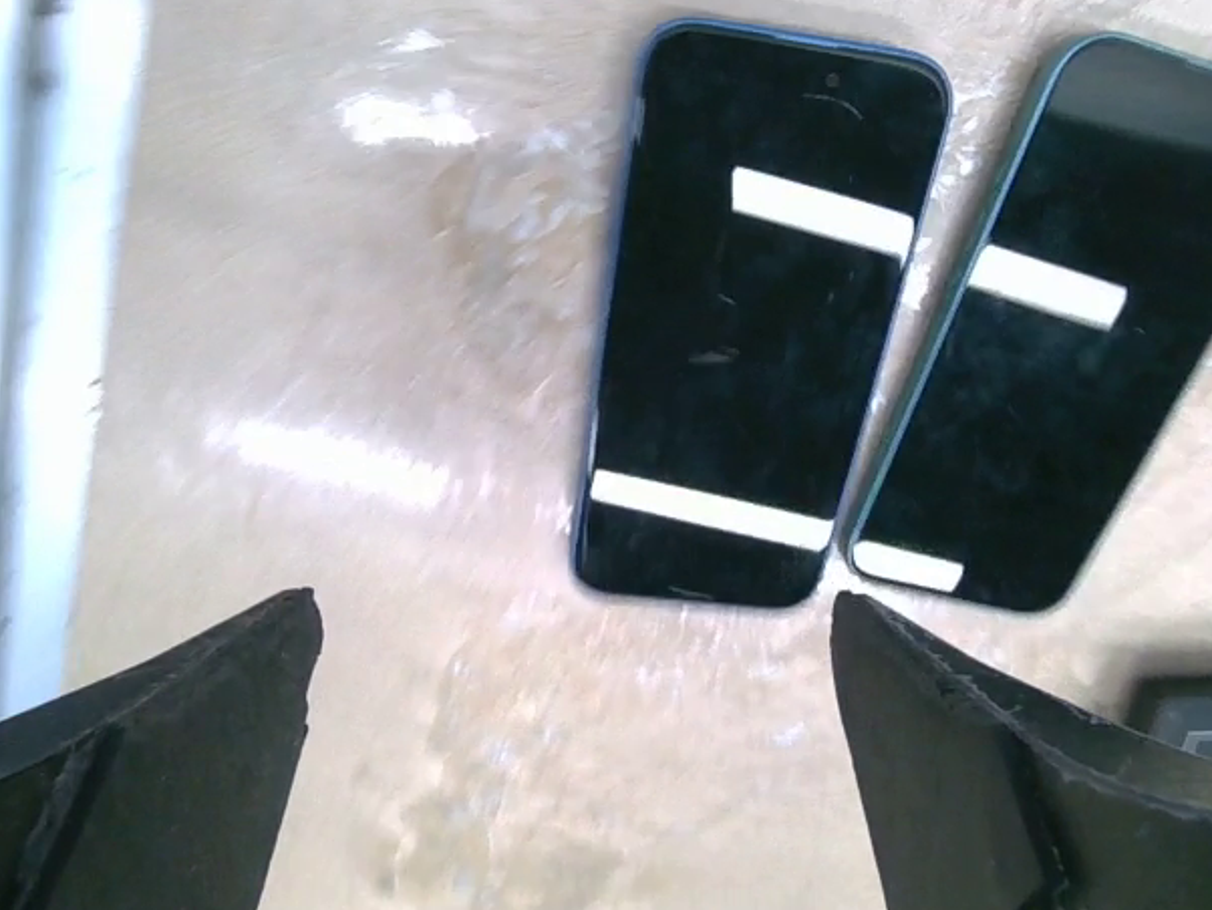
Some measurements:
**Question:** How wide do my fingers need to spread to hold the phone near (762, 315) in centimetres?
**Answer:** 7.1 centimetres.

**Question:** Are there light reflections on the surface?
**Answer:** Yes, there are bright reflections on the shiny surface.

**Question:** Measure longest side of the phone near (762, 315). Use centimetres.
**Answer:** 14.6 centimetres.

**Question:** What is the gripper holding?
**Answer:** The gripper isn't holding anything.

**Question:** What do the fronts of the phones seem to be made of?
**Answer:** They seem to be made of glossy glass.

